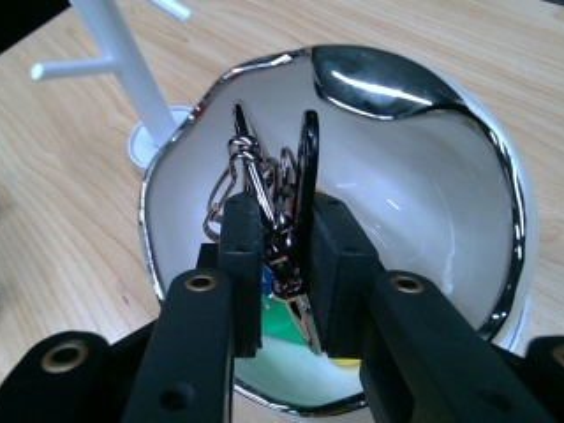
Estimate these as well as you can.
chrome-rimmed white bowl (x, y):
(513, 185)
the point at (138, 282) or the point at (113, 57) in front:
the point at (113, 57)
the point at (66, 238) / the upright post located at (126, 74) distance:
120 millimetres
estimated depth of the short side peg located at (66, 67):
167 millimetres
